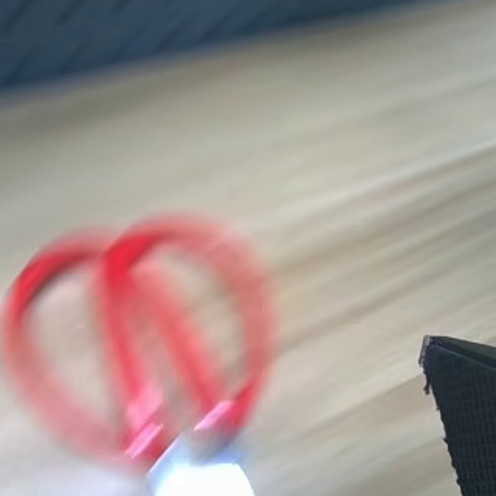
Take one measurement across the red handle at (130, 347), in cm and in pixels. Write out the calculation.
True span ≈ 9.1 cm
Opposite edges: (11, 370), (269, 321)
Span in the image = √((269 - 11)² + (370 - 321)²) = 263 px
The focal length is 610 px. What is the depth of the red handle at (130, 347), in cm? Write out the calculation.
Distance = focal length · true span / span in the image = 610 · 9.1 / 263 = 21.1 cm
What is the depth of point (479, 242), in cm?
24.2
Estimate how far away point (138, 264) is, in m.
0.228
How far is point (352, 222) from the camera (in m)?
0.241
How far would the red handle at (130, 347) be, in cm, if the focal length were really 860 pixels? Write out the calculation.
Distance = focal length · true span / span in the image = 860 · 9.1 / 263 = 29.8 cm
